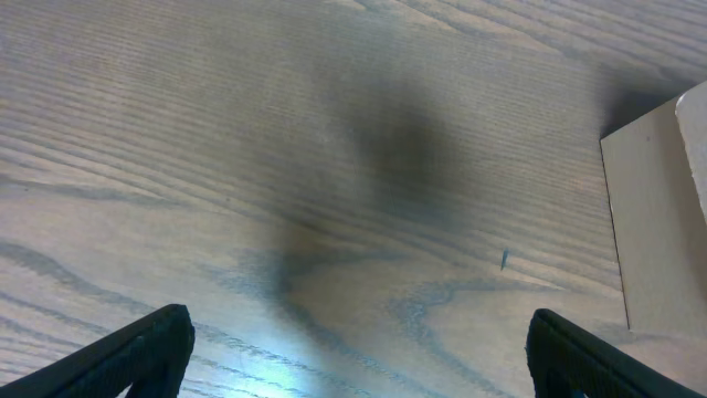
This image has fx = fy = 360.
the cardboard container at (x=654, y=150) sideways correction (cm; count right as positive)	+18
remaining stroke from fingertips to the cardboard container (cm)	14
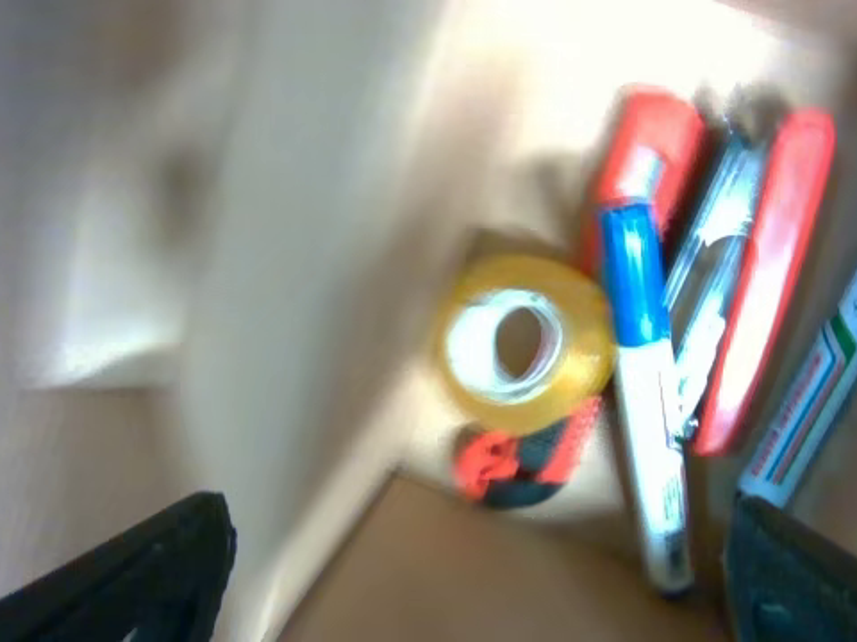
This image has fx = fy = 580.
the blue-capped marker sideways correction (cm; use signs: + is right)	+6
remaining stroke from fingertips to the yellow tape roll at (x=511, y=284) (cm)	9
